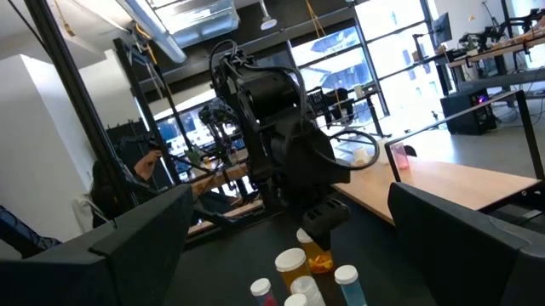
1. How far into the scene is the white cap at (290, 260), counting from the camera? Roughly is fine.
38 cm
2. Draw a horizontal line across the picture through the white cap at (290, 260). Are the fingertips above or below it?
above
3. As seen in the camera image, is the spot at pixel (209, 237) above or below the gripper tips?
below
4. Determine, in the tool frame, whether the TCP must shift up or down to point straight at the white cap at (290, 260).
down
